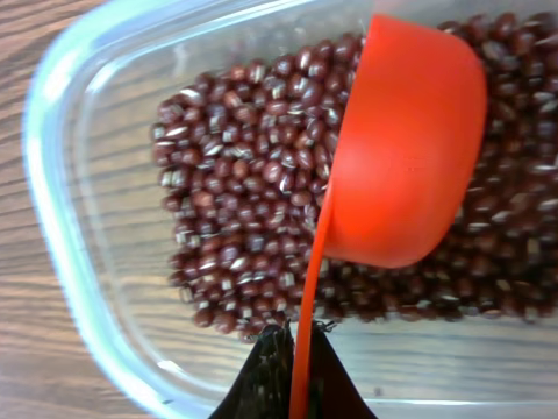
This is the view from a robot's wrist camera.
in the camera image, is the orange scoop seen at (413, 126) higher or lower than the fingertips higher
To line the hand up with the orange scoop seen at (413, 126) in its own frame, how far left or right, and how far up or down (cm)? 2.6 centimetres right; 5.2 centimetres up
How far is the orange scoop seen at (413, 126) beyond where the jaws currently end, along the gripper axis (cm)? approximately 1.7 centimetres
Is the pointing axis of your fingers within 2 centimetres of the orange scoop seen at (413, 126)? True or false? false
